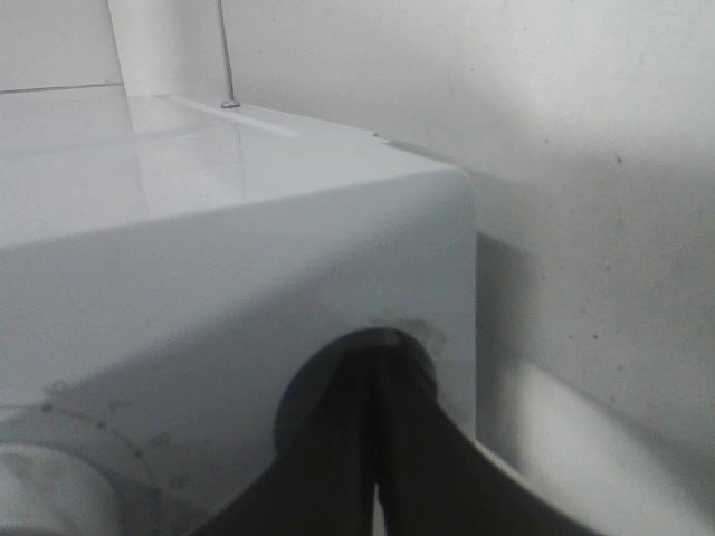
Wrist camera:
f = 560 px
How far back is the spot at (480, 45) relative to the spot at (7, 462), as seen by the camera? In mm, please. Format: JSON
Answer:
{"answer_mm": 47}
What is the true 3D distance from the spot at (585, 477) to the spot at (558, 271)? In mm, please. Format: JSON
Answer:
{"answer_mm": 46}
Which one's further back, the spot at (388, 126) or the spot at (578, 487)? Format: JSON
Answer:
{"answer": "spot at (388, 126)"}
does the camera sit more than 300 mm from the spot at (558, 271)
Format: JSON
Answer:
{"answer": false}
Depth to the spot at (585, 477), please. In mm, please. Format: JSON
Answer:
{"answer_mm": 122}
